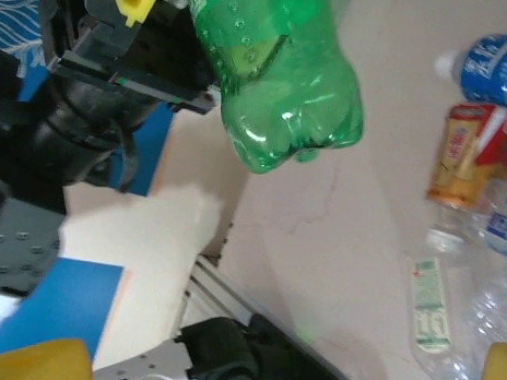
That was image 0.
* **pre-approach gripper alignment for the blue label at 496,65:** Right 6.8 inches, up 0.8 inches.
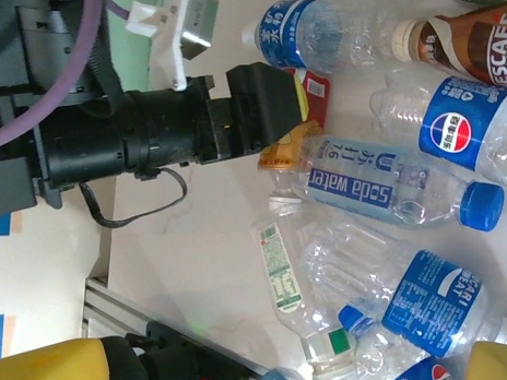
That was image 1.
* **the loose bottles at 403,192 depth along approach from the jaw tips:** 8.1 inches.
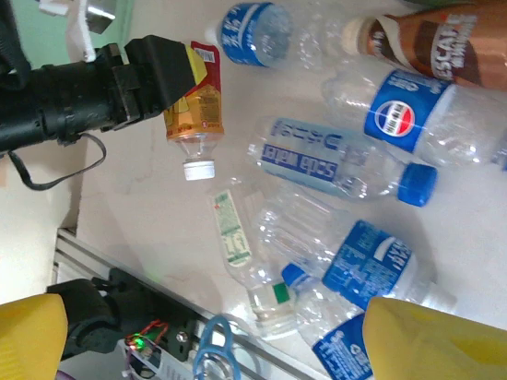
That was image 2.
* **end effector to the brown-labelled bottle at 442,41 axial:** 7.9 inches.
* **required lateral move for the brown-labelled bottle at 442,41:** Right.
